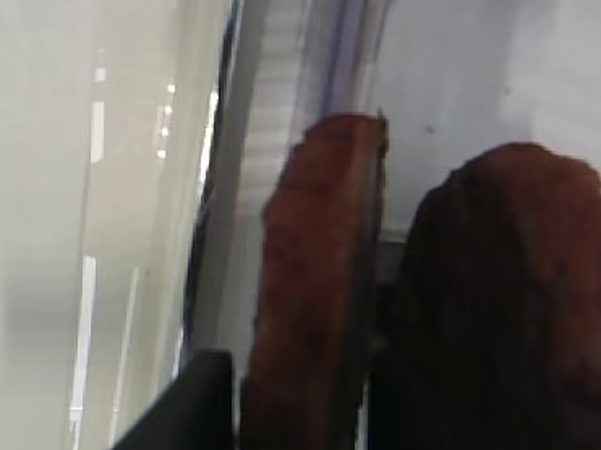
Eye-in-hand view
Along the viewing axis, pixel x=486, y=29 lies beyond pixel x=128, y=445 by 0.09 m.
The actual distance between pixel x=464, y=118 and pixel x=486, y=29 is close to 0.02 m.
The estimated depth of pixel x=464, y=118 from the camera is 0.19 m.
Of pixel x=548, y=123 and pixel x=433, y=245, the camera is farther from pixel x=548, y=123.
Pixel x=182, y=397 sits 0.10 m from the camera.
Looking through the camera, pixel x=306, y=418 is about 0.10 m away.
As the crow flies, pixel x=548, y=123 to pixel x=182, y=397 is 0.12 m.
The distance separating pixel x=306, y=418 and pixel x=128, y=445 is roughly 0.02 m.
